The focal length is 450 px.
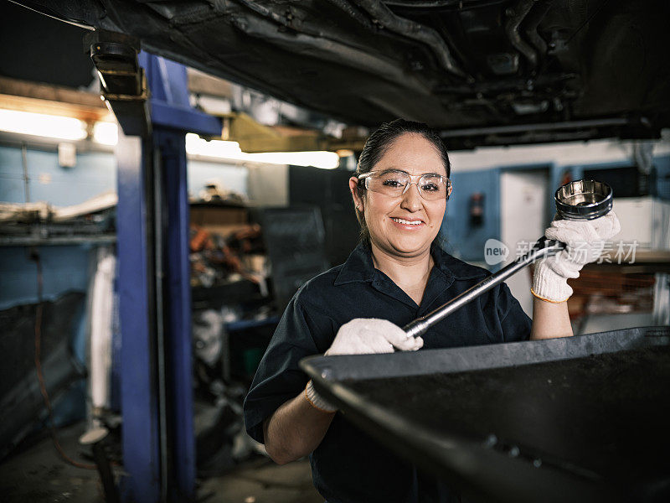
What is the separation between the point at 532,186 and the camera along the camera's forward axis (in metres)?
5.72

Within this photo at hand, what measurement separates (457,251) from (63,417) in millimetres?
4714

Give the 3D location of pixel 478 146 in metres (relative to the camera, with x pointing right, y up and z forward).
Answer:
(0.73, 0.53, 2.29)

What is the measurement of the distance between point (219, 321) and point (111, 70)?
6.77ft

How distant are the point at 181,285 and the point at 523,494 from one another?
199cm

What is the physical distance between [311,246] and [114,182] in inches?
64.1

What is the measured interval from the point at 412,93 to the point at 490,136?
2.16 feet

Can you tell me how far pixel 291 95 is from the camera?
1764mm

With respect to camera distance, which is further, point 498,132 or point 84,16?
point 498,132

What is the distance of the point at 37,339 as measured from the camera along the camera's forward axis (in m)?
2.91

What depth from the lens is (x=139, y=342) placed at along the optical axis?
6.79 ft

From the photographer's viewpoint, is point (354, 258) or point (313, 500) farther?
point (313, 500)

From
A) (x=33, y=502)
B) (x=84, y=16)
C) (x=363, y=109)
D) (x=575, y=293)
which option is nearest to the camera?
(x=84, y=16)

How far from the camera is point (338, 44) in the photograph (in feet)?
4.27

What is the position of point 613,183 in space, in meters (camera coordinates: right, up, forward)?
(2.71, 0.66, 4.39)

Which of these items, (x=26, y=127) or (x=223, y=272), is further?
(x=223, y=272)

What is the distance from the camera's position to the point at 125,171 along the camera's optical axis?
2.06 m

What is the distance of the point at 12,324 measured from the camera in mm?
2746

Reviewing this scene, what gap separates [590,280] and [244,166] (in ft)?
10.4

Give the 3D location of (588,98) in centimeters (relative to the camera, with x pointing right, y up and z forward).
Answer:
(99, 60, 175)

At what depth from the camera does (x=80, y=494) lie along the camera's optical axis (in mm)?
2434

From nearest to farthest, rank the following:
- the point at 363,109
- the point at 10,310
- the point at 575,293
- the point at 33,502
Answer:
the point at 363,109, the point at 33,502, the point at 10,310, the point at 575,293

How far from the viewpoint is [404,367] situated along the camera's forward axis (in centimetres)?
82
